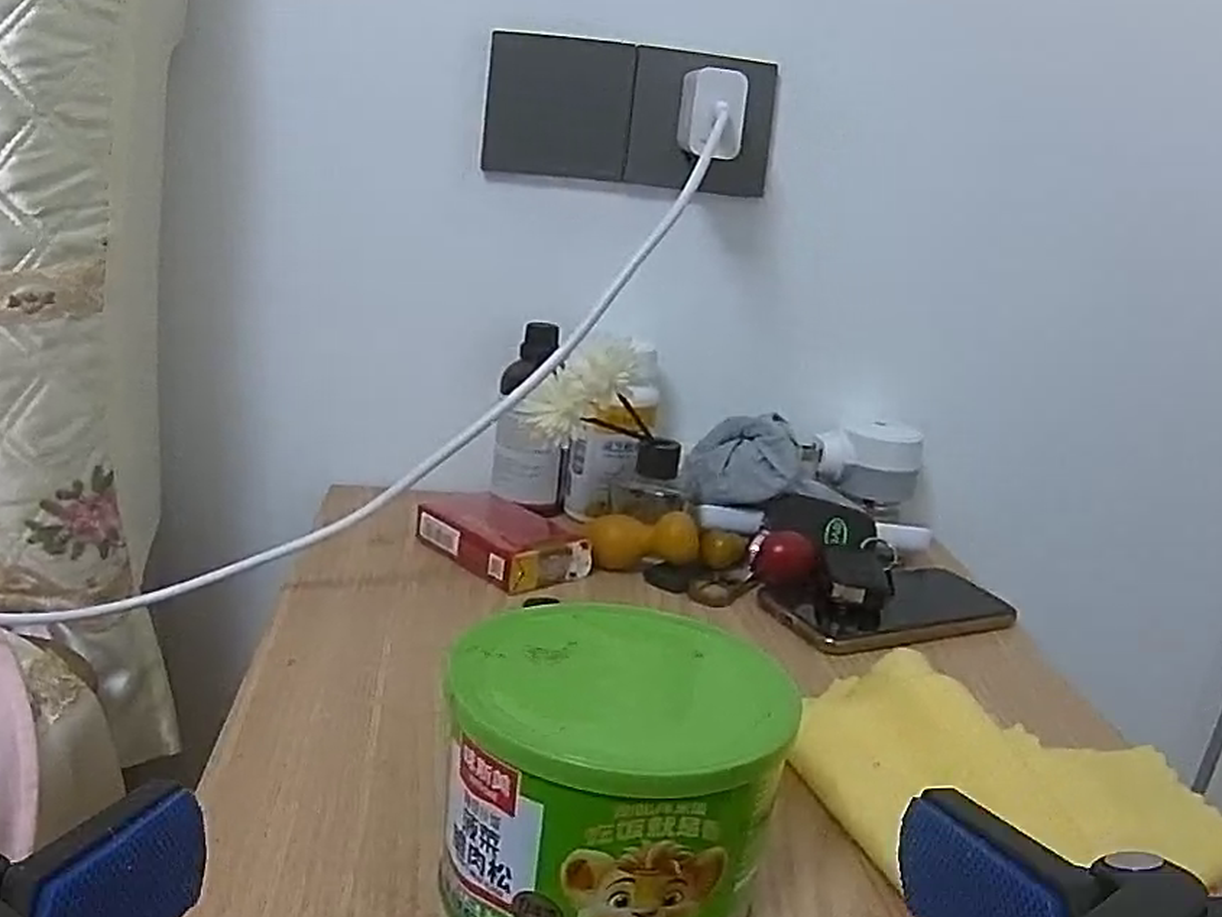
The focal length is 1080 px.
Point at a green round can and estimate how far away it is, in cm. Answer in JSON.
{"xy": [618, 793], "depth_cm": 26.2}
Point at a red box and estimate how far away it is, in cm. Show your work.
Position in the image: (486, 544)
Edges: (415, 514), (586, 575)
Apparent span = √((586 − 415)² + (575 − 514)²) = 182 px
Physical span ≈ 9.9 cm
Depth = focal length × physical span ÷ apparent span = 1080 × 9.9 ÷ 182 = 58.7 cm
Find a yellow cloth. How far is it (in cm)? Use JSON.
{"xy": [994, 773], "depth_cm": 36.1}
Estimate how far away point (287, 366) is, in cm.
64.4
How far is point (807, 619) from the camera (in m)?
0.52
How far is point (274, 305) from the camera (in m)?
0.63
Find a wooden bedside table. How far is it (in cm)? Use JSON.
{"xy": [329, 722], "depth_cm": 40.6}
